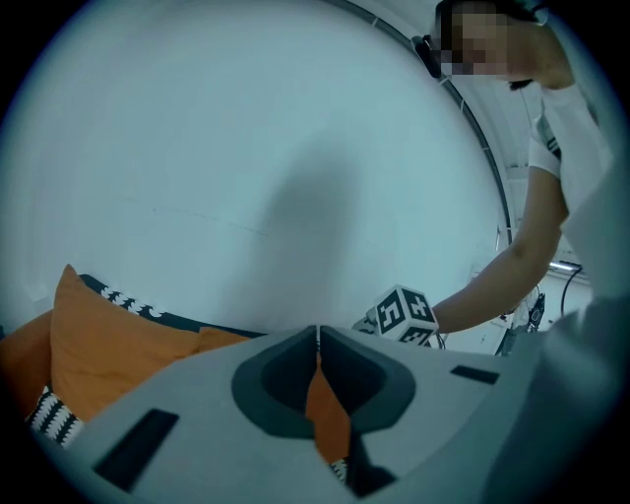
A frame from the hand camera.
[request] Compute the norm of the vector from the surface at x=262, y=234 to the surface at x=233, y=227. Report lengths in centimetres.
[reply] 7.7cm
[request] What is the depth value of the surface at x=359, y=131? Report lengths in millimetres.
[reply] 429mm
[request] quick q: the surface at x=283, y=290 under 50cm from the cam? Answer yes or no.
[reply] yes
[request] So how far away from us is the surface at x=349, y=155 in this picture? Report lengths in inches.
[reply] 16.9in
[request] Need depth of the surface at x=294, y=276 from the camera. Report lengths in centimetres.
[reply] 42.0cm
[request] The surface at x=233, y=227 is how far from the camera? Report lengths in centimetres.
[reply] 35.4cm
